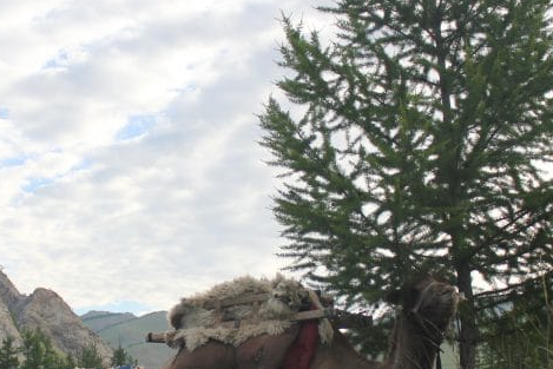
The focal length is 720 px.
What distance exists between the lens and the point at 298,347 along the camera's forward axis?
802 cm

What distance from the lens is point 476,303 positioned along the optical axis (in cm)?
897

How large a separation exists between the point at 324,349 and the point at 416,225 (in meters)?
1.70

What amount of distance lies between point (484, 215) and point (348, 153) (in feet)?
5.48

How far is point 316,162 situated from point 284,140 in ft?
1.71

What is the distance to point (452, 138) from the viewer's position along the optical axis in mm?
8412

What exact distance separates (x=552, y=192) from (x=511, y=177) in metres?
0.69

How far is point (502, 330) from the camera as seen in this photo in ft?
29.1

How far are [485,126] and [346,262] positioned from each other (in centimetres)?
213

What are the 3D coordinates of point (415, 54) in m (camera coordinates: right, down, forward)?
(1.73, -1.65, 9.76)

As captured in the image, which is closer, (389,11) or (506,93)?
(506,93)

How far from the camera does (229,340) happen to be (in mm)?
8414

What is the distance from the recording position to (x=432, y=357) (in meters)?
7.17

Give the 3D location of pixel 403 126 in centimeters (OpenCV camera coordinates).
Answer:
(129, -59, 788)

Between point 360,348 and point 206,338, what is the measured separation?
6.87 feet

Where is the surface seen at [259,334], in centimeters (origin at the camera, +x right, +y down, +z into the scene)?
(-20, 172, 822)

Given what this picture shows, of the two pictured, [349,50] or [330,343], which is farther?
[349,50]

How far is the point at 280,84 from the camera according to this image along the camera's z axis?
368 inches

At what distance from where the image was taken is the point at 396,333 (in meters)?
7.38

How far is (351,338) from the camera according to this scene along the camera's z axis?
30.5 feet
